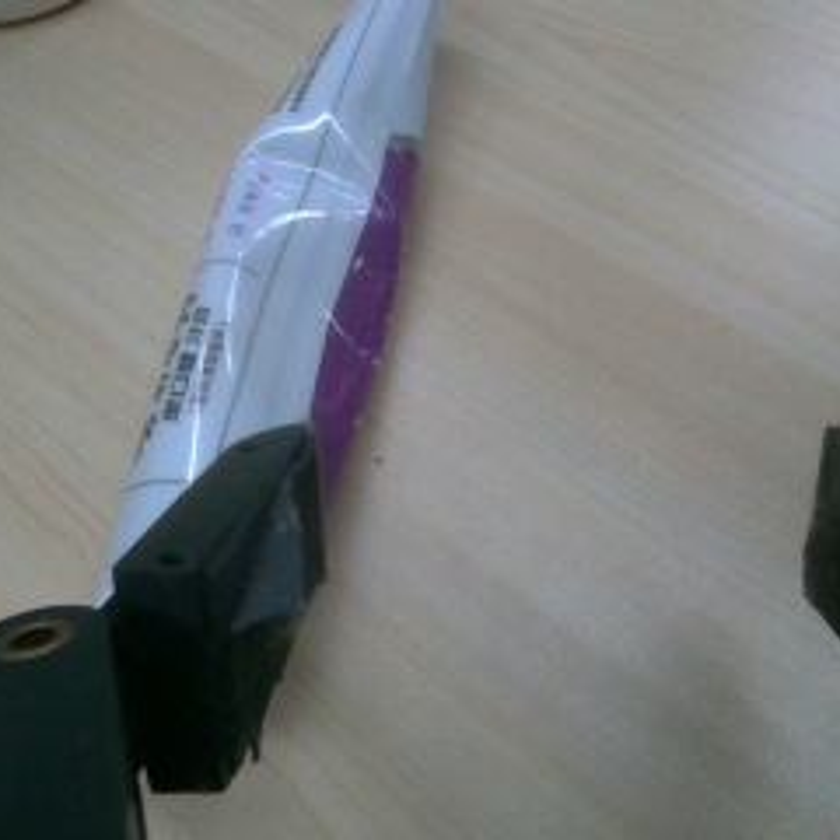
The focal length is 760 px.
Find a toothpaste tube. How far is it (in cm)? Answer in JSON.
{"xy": [281, 320], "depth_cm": 13.9}
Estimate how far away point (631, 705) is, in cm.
12.6
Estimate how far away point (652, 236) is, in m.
0.178
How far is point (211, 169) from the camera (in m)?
0.192
